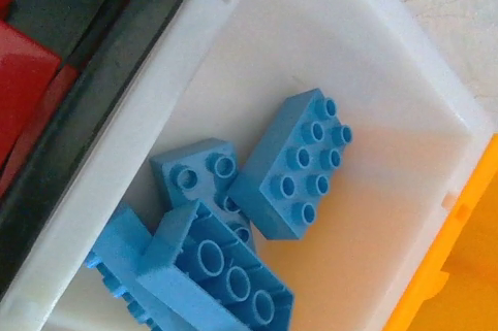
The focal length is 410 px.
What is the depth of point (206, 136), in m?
0.182
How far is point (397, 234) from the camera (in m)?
0.159
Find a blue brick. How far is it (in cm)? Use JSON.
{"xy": [236, 300], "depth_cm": 14.9}
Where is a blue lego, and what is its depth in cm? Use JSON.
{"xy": [283, 180], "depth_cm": 16.2}
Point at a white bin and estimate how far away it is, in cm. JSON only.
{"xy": [240, 62], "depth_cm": 17.8}
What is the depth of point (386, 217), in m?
0.166
